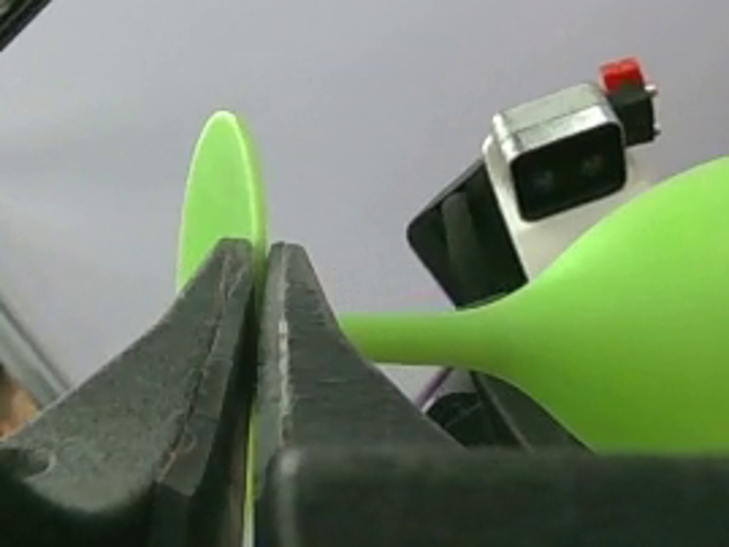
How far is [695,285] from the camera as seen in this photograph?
0.588 feet

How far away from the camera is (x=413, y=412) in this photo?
0.089 metres

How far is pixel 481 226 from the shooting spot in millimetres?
456

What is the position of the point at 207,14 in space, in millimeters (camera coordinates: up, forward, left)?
(223, 886, 136)

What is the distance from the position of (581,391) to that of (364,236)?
732mm

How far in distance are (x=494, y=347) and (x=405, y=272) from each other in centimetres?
73.3

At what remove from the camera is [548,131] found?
0.368m

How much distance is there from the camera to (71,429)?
8.3 cm

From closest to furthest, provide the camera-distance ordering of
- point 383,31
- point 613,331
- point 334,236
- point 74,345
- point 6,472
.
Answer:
1. point 6,472
2. point 613,331
3. point 383,31
4. point 334,236
5. point 74,345

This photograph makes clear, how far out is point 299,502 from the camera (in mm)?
34

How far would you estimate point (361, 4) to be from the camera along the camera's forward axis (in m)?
0.858

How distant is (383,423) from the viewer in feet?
0.283

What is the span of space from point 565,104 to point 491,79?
0.491 metres

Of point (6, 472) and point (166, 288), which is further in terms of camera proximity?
point (166, 288)

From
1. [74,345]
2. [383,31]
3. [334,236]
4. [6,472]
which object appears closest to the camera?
[6,472]

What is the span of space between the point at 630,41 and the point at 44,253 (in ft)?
1.817

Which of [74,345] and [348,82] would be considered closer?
[348,82]

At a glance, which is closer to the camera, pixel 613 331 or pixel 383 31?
pixel 613 331

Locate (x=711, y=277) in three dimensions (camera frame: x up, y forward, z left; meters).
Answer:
(0.000, 0.179, -0.057)

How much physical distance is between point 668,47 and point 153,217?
0.463 metres

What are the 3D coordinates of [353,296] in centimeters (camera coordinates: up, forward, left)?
(-1.8, 92.9, 1.0)

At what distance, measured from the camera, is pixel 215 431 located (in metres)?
0.084

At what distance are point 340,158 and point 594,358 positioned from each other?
0.727m
